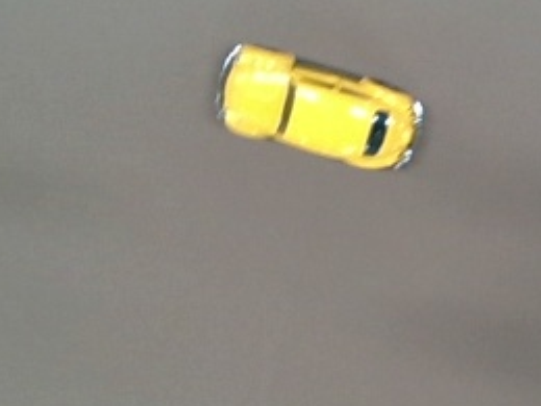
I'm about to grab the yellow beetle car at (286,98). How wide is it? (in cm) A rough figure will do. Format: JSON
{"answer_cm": 5}
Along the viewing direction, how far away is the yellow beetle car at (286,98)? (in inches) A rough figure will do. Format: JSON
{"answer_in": 17}
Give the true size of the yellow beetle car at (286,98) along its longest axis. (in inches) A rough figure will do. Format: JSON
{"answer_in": 4}
